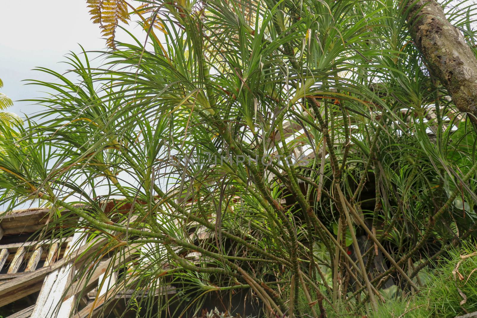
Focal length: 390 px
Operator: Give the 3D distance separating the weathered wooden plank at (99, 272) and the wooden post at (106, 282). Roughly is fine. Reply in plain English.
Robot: Roughly 1.0 meters in a straight line.
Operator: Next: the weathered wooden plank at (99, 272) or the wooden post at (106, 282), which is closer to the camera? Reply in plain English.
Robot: the weathered wooden plank
